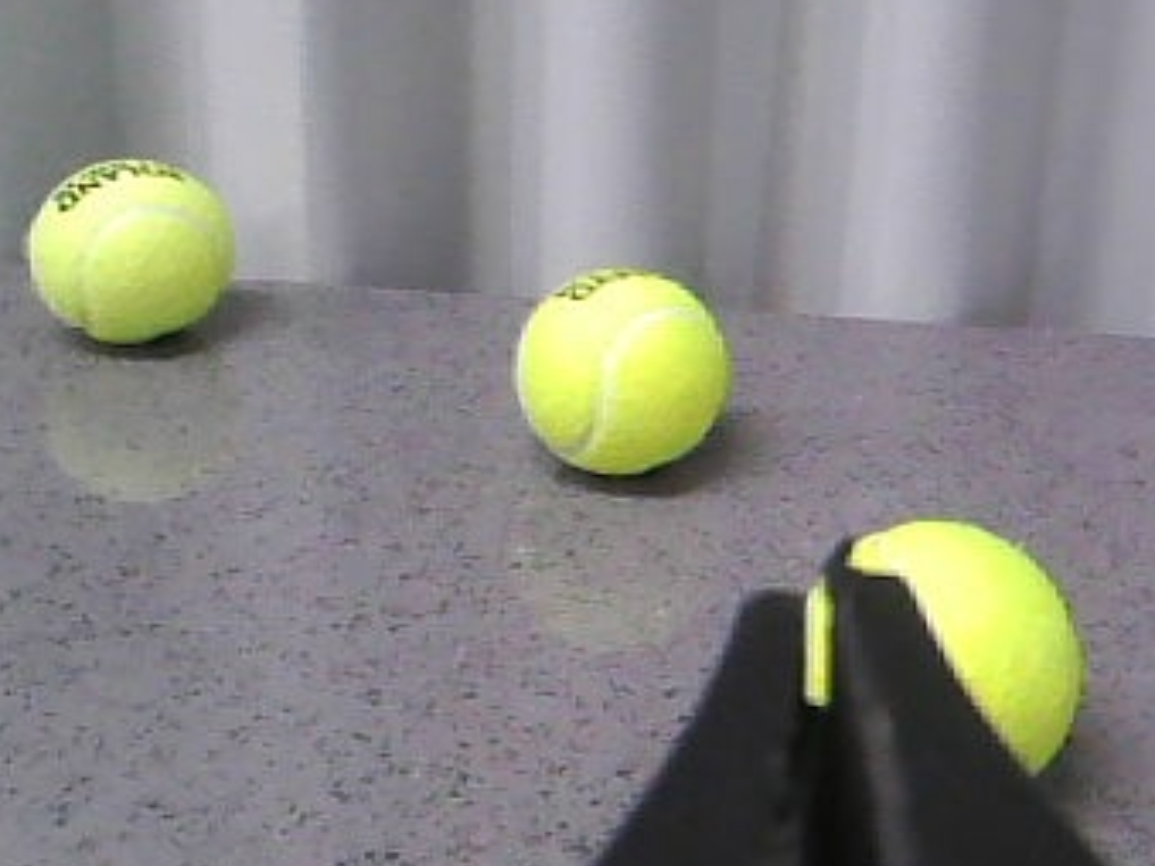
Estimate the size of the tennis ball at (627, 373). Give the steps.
Real size: about 6.7 cm
Endpoints: (516, 373), (727, 373)
Size in pixels = 727 - 516 = 211 px
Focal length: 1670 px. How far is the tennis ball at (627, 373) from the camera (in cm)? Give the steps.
Distance = focal length * real size / size in pixels = 1670 * 6.7 / 211 = 53.0 cm
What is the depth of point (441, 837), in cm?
38.0
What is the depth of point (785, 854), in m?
0.082
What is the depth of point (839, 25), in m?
0.677
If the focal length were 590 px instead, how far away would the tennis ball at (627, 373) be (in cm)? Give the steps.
Distance = focal length * real size / size in pixels = 590 * 6.7 / 211 = 18.7 cm
